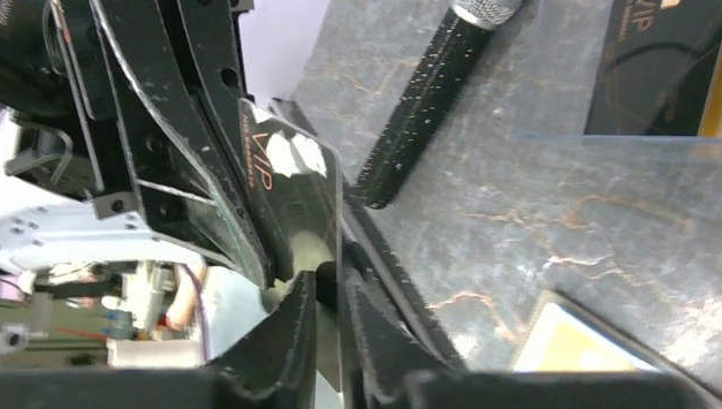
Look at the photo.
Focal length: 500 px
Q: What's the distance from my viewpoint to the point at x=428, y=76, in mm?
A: Approximately 397 mm.
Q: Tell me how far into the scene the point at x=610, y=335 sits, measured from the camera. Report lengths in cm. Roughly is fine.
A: The point at x=610, y=335 sits about 28 cm away.
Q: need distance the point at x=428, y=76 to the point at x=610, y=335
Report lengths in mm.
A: That's roughly 225 mm.
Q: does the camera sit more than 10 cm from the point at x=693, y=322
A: Yes.
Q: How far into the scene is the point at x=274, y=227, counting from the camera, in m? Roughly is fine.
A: The camera is 0.17 m from the point at x=274, y=227.
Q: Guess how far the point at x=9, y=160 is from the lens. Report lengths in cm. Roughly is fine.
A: About 32 cm from the camera.
